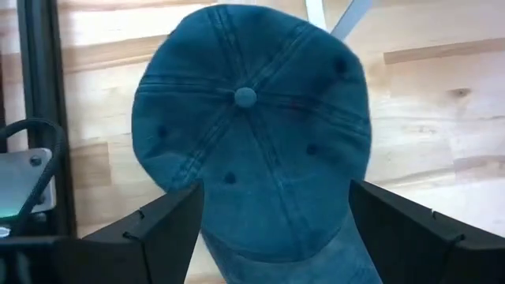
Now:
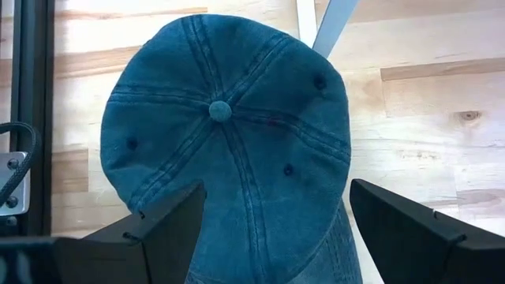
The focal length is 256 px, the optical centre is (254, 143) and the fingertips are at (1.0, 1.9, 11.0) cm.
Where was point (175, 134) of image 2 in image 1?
[201, 122]
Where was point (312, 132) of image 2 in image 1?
[336, 112]
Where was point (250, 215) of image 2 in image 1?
[282, 192]
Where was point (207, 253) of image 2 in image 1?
[245, 228]
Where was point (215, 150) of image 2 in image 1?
[240, 135]
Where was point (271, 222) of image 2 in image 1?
[303, 197]
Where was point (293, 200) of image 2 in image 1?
[321, 176]
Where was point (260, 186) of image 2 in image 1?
[286, 166]
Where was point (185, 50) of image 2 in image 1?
[212, 39]
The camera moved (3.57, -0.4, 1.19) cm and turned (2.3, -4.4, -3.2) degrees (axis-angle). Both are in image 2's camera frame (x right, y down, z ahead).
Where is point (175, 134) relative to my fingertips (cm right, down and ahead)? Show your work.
In image 1: (201, 122)
Lens distortion: small
Without the rotation = (201, 122) rotated by (-2.3, 4.4, 3.2) degrees = (222, 130)
Disparity in x = 222 - 175 = 47 px
Pixels from centre = 222 - 254 = -32 px
Depth = (focal length * move right - pixels from centre * move ahead) / disparity = (256 * 3.57 - (-32) * 1.19) / 47 = (913.92 - (-38.08)) / 47 = 952 / 47 = 20.3 cm
Right of the camera = (x - centre x) * depth / focal length = (175 - 254) * 20.3 / 256 = -6.3 cm
Down from the camera = (y - centre y) * depth / focal length = (134 - 143) * 20.3 / 256 = -0.7 cm
Offset = (right, down, depth) - fingertips = (-6.3, -0.7, 20.3) - (1.0, 1.9, 11.0) = (-7.3, -2.6, 9.3) cm
If I closed now, would that point be between the fingertips? no
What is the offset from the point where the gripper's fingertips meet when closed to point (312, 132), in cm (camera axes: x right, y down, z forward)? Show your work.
In image 1: (336, 112)
Lens distortion: small
Without the rotation = (336, 112) rotated by (-2.3, 4.4, 3.2) degrees = (359, 127)
Disparity in x = 359 - 312 = 47 px
Pixels from centre = 359 - 254 = 105 px
Depth = (focal length * move right - pixels from centre * move ahead) / disparity = (256 * 3.57 - 105 * 1.19) / 47 = (913.92 - 124.95) / 47 = 788.97 / 47 = 16.8 cm
Right of the camera = (x - centre x) * depth / focal length = (312 - 254) * 16.8 / 256 = 3.8 cm
Down from the camera = (y - centre y) * depth / focal length = (132 - 143) * 16.8 / 256 = -0.7 cm
Offset = (right, down, depth) - fingertips = (3.8, -0.7, 16.8) - (1.0, 1.9, 11.0) = (2.8, -2.6, 5.8) cm
If I closed now, would that point be between the fingertips? no
